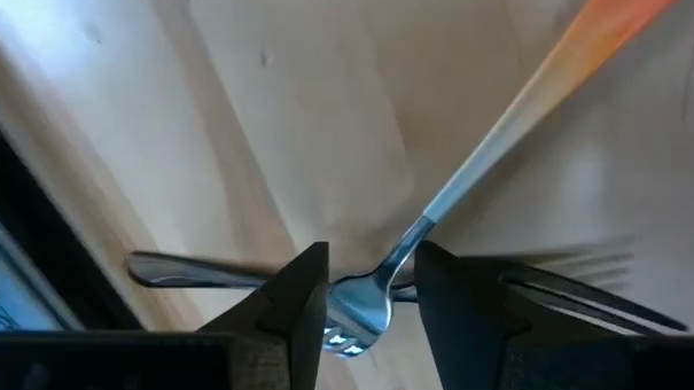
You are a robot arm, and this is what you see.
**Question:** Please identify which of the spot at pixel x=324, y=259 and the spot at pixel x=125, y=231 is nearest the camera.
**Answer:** spot at pixel x=324, y=259

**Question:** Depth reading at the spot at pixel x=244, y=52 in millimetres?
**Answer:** 89

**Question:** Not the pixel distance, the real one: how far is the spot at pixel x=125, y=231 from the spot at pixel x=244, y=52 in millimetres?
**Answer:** 88

